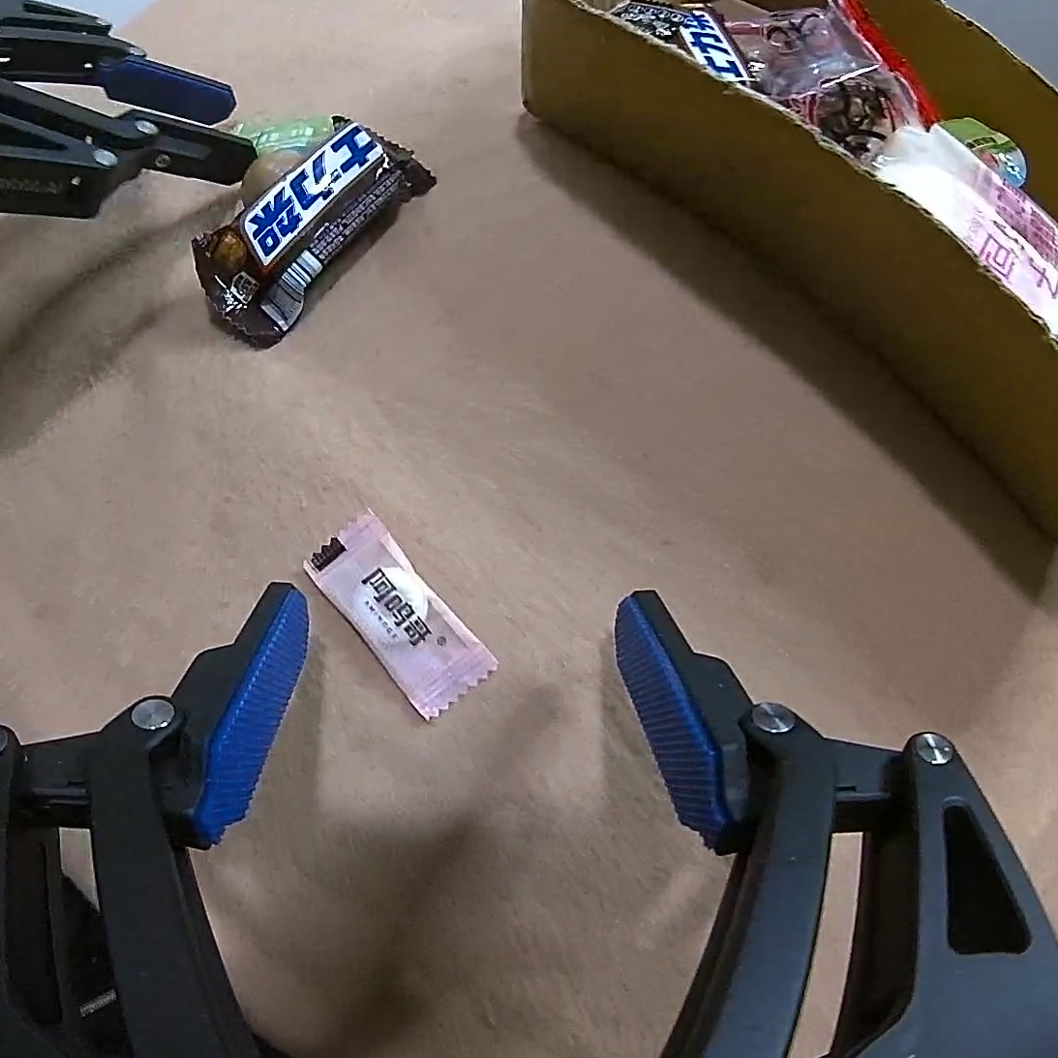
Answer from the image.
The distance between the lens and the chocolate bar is 6.4 inches.
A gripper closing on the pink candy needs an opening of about 0.8 inches.
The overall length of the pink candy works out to 2.0 inches.
